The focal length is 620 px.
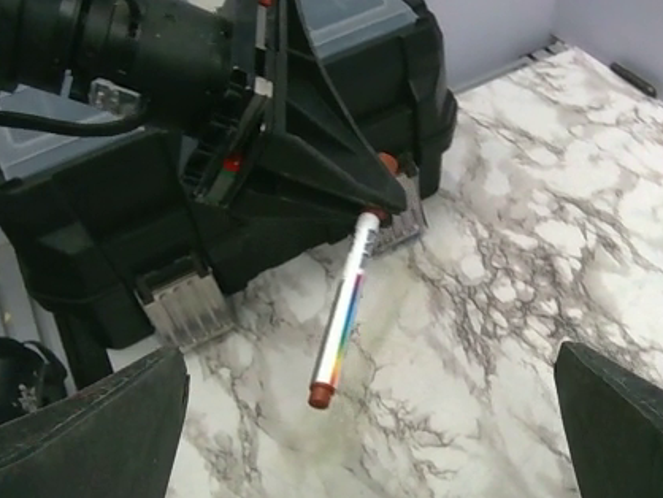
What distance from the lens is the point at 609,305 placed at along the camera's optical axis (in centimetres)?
56.9

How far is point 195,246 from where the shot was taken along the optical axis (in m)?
0.545

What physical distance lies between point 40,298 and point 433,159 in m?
0.375

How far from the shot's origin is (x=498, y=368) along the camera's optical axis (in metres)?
0.542

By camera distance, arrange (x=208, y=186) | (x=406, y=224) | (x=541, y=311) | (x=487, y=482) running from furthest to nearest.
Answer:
(x=406, y=224), (x=541, y=311), (x=487, y=482), (x=208, y=186)

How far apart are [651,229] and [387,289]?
285 mm

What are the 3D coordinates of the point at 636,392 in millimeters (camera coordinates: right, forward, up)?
(54, 105, -26)

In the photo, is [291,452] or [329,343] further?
[291,452]

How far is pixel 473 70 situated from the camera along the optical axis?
87.8cm

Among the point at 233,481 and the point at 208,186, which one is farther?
the point at 233,481

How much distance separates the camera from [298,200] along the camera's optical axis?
0.300 m

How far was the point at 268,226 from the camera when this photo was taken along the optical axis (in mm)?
587

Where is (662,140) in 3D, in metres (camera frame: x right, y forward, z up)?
(0.393, 0.707, 0.130)

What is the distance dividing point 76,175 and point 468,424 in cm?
36.3

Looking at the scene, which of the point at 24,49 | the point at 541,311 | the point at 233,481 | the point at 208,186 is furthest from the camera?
the point at 541,311

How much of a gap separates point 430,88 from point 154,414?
0.487 m

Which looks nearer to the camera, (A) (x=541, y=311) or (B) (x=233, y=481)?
(B) (x=233, y=481)

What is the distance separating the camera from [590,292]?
581 mm

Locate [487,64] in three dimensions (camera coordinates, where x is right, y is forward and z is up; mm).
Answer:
(224, 885, 265)

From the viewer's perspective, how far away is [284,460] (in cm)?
51.6

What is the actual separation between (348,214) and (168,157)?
23.5 centimetres

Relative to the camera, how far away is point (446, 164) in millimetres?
726

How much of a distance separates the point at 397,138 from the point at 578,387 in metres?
0.474
